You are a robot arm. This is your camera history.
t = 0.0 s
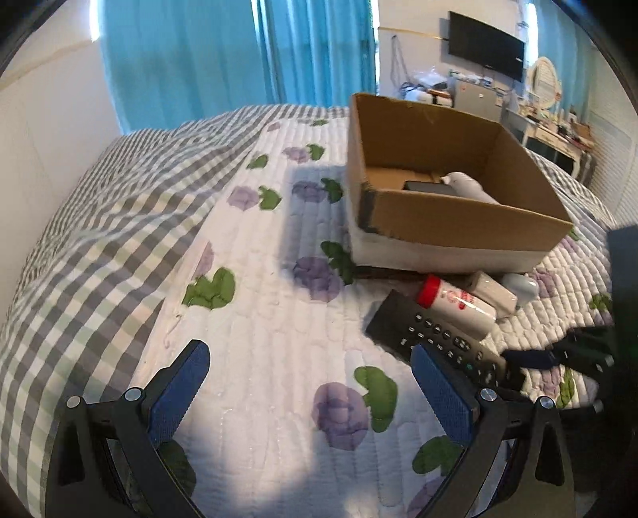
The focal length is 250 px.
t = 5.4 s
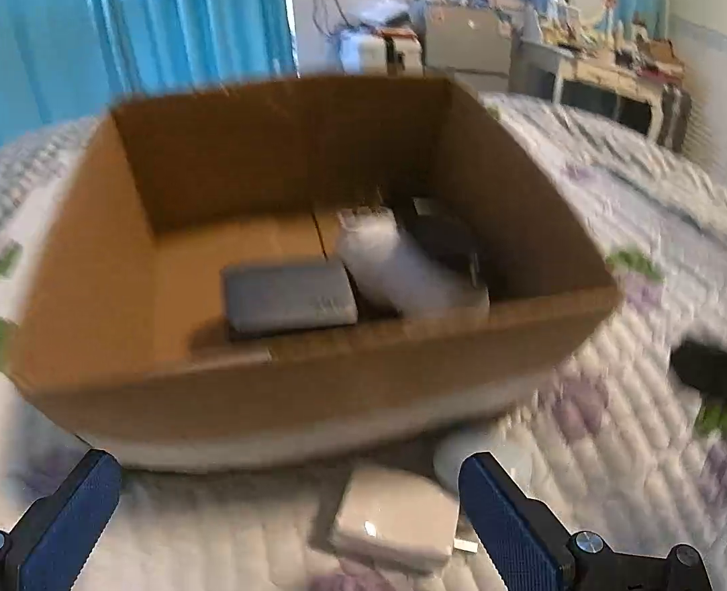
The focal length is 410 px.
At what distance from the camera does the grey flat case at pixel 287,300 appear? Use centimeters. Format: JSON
{"estimate_cm": 19.2}
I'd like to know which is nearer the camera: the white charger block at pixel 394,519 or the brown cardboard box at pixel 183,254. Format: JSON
{"estimate": "white charger block"}
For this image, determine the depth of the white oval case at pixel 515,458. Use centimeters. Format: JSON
{"estimate_cm": 16.5}
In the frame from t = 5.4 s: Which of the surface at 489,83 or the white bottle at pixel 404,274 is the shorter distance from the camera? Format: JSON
{"estimate": "white bottle at pixel 404,274"}
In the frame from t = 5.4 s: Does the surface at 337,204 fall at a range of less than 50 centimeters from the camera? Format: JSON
{"estimate": true}
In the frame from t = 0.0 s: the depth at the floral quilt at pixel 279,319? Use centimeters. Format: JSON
{"estimate_cm": 16.7}
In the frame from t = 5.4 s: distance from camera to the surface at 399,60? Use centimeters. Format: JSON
{"estimate_cm": 143.0}
